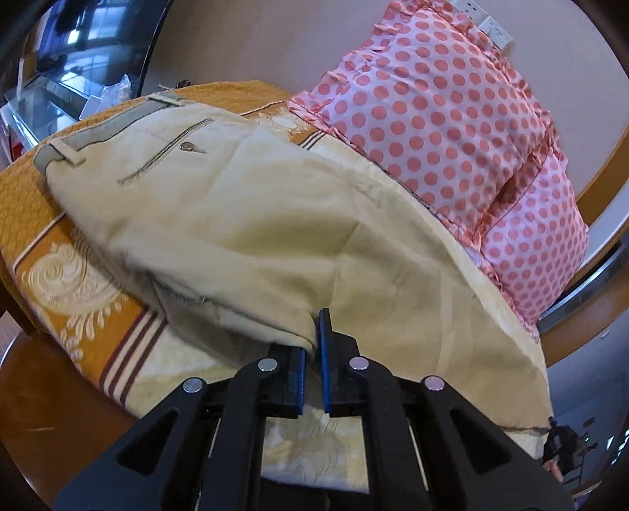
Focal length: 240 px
larger camera distance the spot at x=287, y=82 or the spot at x=373, y=81 = spot at x=287, y=82
nearer the camera, the buttoned back pocket or the spot at x=121, y=203 = spot at x=121, y=203
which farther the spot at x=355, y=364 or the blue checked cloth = Not in view.
